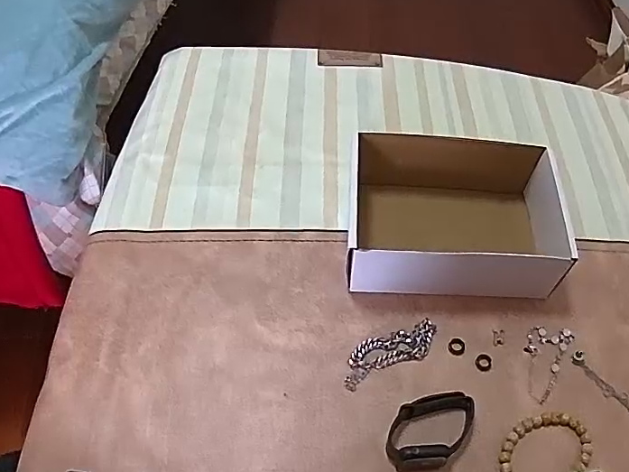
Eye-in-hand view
> If a lid made to fit the black wristband near <419, 458> were put over the box near <464, 217>, would it be too small?
yes
> If a camera held a short fixed distance away must tile images to capture a whole object, which of the black wristband near <419, 458> or the box near <464, 217> would need fewer tiles?
the black wristband
> Of the right or left border of the picture, which does the box near <464, 217> sit away from?
left
